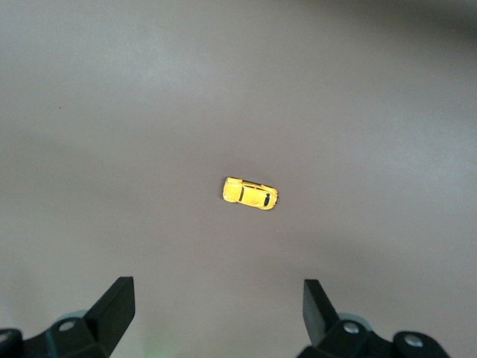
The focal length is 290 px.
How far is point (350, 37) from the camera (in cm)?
53.0
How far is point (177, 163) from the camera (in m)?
0.58
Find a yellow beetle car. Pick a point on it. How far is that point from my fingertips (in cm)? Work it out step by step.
Where the fingertips would meet: pixel (221, 285), depth: about 16.4 cm
Yellow beetle car: pixel (252, 194), depth: about 55.2 cm
Ahead = object depth - fingertip depth = 55.2 - 16.4 = 38.8 cm
Right of the fingertips: about 3.4 cm
Down from the fingertips: about -3.3 cm
Straight-line distance = sqrt(ahead^2 + right^2 + down^2) = sqrt(38.8^2 + 3.4^2 + (-3.3)^2) = 39.1 cm
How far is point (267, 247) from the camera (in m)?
0.60
